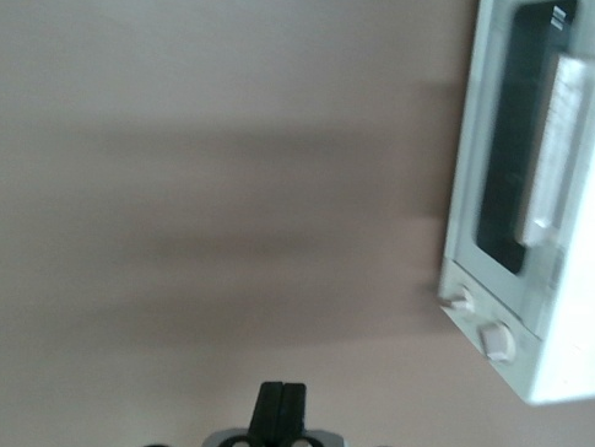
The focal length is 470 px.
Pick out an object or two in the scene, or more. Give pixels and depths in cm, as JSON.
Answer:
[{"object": "pale bar handle", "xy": [553, 150], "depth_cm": 32.0}]

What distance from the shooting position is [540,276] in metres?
0.367

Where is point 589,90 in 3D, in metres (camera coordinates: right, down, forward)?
(0.194, -0.089, 0.306)

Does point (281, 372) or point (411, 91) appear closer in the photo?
point (411, 91)

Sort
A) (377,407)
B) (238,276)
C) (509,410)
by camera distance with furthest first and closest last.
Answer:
(509,410) → (377,407) → (238,276)

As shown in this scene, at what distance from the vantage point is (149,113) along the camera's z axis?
17.61 inches

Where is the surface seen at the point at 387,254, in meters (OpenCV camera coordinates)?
(0.104, 0.037, 0.544)

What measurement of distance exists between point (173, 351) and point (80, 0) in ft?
1.174

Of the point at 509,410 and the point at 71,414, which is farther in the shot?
the point at 509,410

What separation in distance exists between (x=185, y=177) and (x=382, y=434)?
0.440 metres

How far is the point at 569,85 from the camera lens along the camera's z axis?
1.000ft

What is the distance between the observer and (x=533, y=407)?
2.239ft

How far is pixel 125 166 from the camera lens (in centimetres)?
45.9

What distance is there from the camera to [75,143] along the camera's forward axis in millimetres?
444

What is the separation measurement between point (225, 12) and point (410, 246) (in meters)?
0.313

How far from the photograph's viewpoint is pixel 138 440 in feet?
1.863

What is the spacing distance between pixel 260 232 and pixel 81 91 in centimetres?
21.3

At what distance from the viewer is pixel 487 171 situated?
44.8 cm
